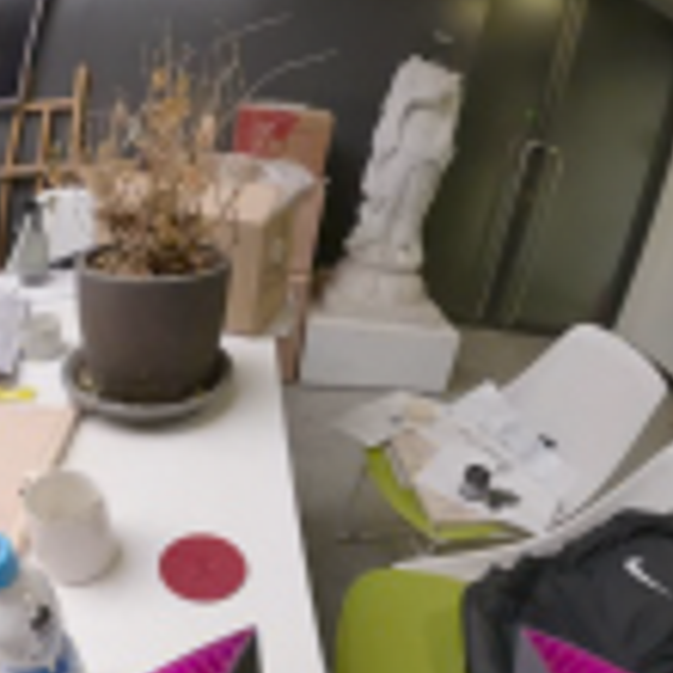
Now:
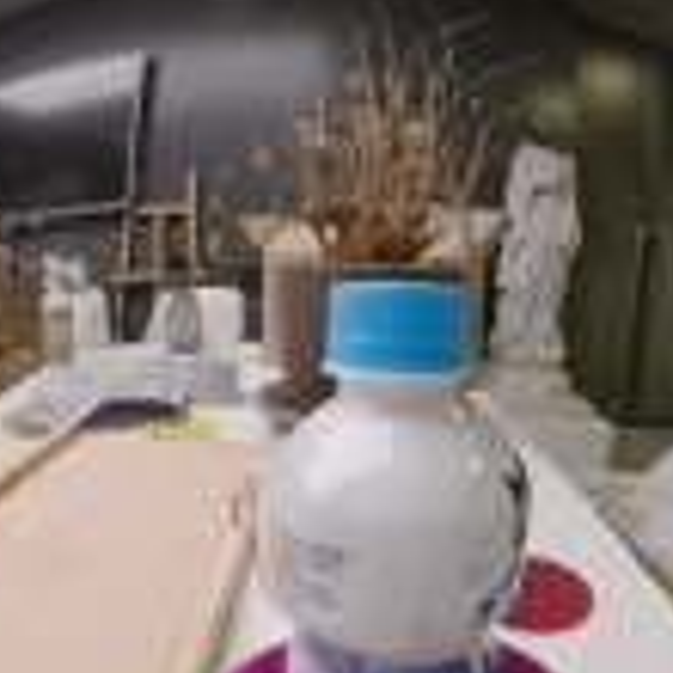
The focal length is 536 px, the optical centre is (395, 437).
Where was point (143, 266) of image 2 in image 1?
[28, 159]
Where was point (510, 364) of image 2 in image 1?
[364, 266]
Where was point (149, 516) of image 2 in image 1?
out of view
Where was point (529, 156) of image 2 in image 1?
[413, 69]
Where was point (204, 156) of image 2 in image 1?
[99, 48]
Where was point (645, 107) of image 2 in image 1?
[563, 29]
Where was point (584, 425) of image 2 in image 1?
[430, 332]
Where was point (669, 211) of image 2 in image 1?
[566, 130]
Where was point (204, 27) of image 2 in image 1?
out of view
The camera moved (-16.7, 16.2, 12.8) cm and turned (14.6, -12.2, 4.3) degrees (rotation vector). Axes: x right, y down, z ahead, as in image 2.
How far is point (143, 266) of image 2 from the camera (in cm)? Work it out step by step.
Match in image 1: (28, 159)
Lens distortion: too large to triangulate
Depth by eye ~ 243.8 cm
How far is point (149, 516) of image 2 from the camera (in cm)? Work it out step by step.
Match in image 1: out of view, so can't triangulate
Depth by eye ~ 41.5 cm
